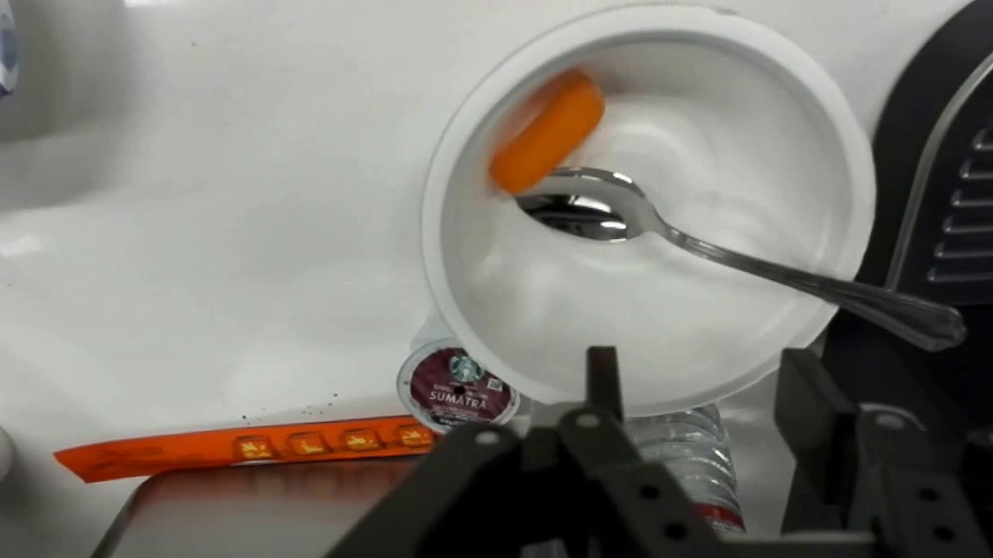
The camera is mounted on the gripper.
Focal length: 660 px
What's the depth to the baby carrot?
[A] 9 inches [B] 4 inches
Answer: A
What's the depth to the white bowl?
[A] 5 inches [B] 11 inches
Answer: B
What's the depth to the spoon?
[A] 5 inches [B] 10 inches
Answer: B
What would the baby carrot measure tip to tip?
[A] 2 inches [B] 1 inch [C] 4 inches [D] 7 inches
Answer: A
